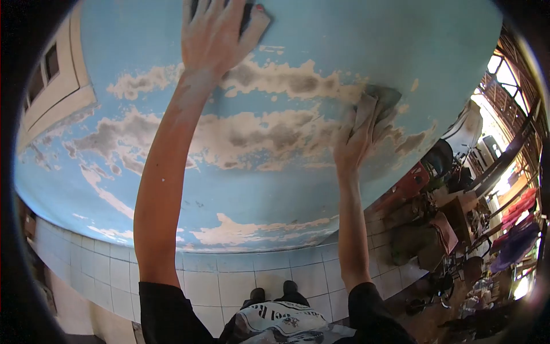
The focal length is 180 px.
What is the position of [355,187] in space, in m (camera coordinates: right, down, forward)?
(0.140, 0.024, 0.329)

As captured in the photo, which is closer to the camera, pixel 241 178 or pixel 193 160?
pixel 193 160

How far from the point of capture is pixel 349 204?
0.332 m

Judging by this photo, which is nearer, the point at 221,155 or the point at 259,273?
the point at 221,155

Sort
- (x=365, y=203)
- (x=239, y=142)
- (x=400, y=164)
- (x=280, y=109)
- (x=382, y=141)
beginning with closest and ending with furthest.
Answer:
(x=280, y=109)
(x=239, y=142)
(x=382, y=141)
(x=400, y=164)
(x=365, y=203)

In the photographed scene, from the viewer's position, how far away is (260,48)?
0.183 meters

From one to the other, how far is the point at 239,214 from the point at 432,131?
2.297 ft

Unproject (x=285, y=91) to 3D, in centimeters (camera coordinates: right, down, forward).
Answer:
(0.1, -12.9, 24.7)

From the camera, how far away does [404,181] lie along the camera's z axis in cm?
171.2

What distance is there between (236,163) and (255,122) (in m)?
0.120

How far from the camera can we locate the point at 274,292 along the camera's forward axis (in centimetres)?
119.0

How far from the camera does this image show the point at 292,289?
1.211 metres

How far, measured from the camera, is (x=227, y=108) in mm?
258

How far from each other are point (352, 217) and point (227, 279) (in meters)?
1.280

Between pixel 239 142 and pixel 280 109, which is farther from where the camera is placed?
pixel 239 142

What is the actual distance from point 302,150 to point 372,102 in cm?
18.3

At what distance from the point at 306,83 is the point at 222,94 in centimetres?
12.9

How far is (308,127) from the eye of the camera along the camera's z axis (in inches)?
12.54

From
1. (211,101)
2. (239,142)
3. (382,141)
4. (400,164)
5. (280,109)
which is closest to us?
(211,101)

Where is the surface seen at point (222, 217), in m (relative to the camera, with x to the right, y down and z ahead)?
(-0.231, 0.153, 0.618)

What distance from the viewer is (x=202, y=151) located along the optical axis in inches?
12.87

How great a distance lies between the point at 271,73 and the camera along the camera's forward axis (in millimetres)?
220

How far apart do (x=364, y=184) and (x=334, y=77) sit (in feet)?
1.509
